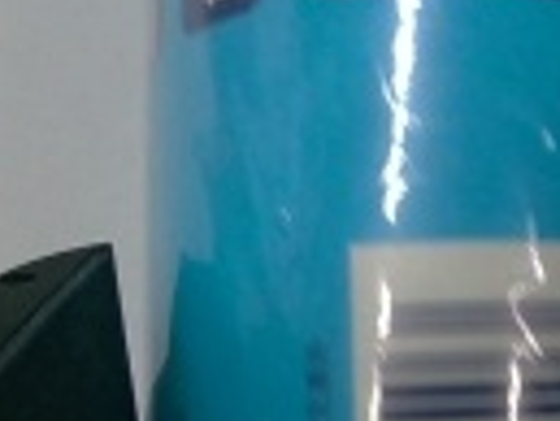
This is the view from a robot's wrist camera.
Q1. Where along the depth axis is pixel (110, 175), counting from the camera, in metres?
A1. About 0.145 metres.

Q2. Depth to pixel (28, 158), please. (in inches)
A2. About 5.8 inches.

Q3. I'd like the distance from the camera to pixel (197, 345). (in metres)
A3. About 0.089 metres.

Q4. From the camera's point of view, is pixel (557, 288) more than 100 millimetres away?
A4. No.

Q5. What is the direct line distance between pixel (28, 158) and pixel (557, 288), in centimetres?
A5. About 9.1 centimetres.

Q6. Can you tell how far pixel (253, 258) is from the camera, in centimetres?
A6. About 8.6 centimetres.

